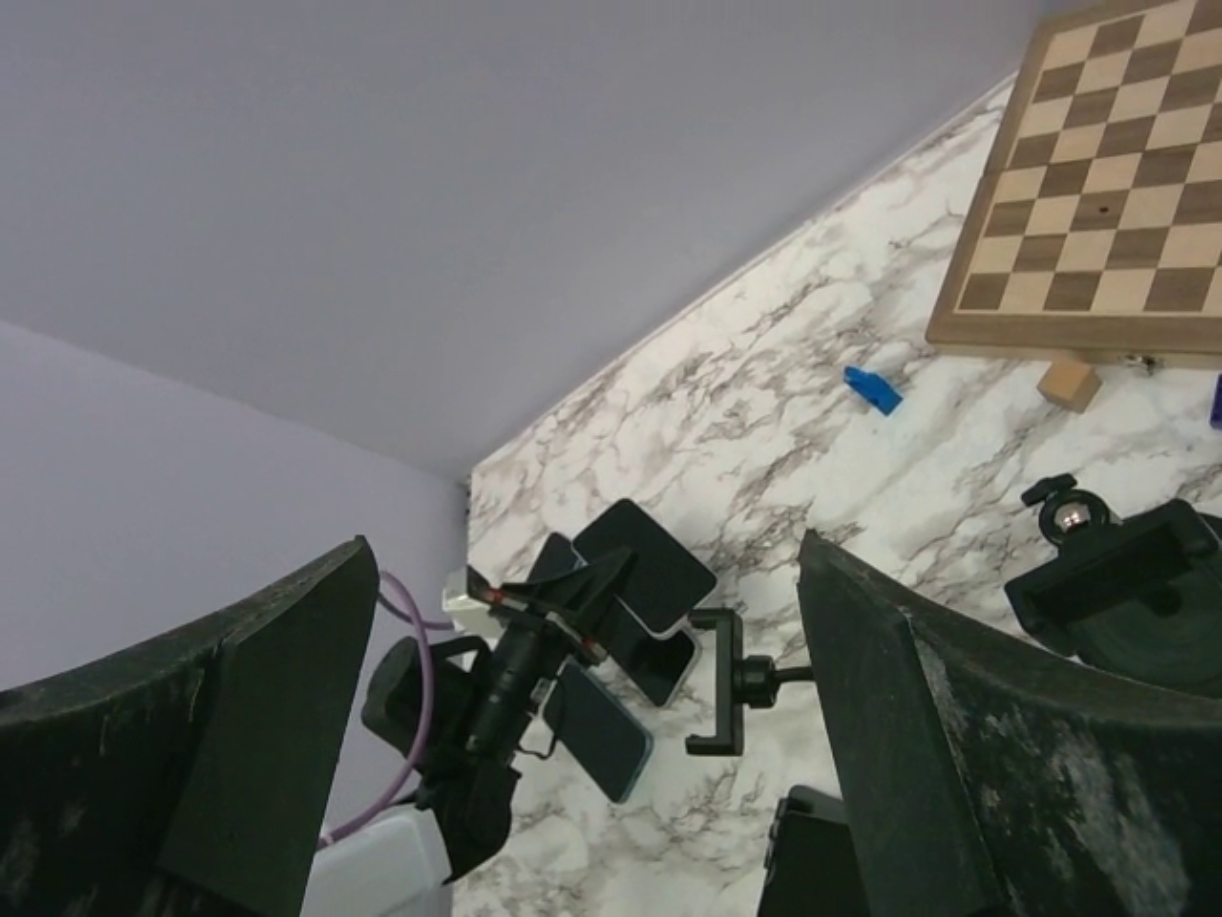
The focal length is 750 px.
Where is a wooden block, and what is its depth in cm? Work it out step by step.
Location: (1072, 383)
Edge pixels: (1046, 372), (1093, 395)
Apparent span = √((1093 - 1046)² + (395 - 372)²) = 52 px
True span ≈ 3.2 cm
Distance from the camera = focal length · true span / apparent span = 750 · 3.2 / 52 = 46.2 cm
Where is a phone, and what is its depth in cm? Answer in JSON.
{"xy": [592, 725], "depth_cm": 71.6}
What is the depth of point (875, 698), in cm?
10.5
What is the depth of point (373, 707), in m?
0.54
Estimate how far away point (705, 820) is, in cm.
59.6
